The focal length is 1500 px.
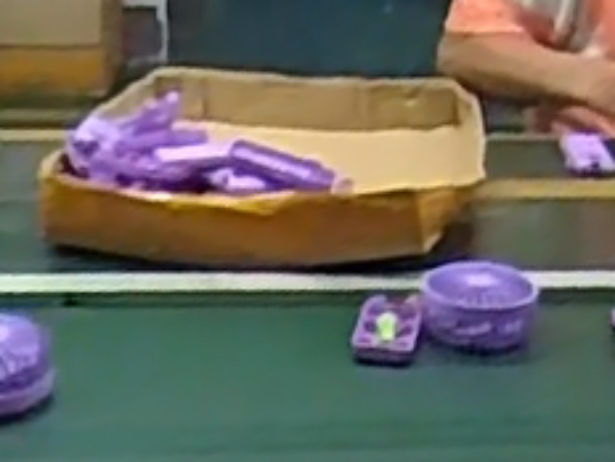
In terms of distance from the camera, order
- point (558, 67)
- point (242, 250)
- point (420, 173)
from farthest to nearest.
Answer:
point (558, 67)
point (420, 173)
point (242, 250)

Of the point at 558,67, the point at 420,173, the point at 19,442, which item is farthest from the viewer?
the point at 558,67

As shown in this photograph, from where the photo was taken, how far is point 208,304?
1239 millimetres

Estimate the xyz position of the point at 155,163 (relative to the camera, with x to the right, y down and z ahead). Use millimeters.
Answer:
(-130, -58, 1292)

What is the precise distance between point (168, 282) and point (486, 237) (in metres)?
0.361

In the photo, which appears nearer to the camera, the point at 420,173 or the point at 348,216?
the point at 348,216

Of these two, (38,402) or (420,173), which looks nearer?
(38,402)

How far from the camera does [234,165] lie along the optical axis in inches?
49.78

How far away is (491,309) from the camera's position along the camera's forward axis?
1.112m

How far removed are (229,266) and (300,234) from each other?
0.211 ft

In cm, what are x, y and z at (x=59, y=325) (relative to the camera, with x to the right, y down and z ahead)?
(-18.9, 7.2, 115.1)

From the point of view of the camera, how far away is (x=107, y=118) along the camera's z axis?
4.581ft

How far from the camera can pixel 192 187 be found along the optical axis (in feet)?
4.162

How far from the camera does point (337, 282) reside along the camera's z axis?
3.863 ft

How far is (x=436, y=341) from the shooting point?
3.670ft

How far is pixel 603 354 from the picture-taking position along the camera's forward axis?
43.86 inches

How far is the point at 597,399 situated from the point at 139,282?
40.0 centimetres

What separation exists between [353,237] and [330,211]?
1.15 inches

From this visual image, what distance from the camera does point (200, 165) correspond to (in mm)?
1274

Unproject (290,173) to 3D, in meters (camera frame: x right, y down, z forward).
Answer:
(-0.014, -0.047, 1.252)

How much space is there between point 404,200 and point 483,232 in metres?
0.257

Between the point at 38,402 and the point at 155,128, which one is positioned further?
the point at 155,128

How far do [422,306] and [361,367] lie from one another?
2.68 inches
